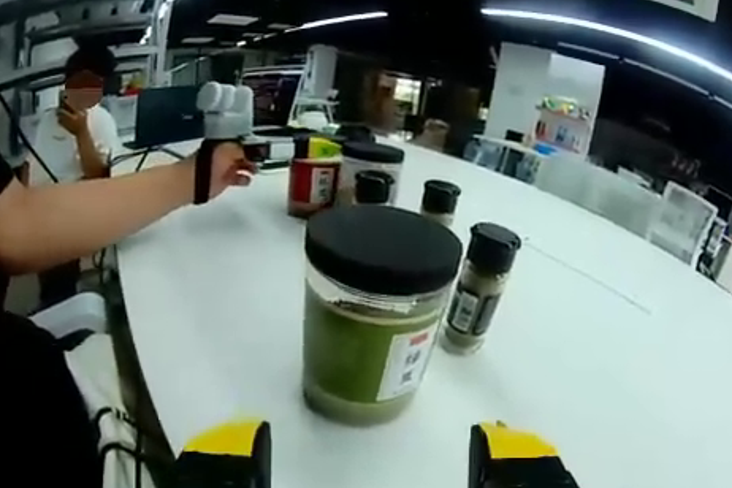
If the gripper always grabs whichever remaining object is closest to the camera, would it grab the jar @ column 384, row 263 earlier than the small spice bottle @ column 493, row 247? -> yes
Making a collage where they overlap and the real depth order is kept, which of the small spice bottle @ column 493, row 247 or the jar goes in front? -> the jar
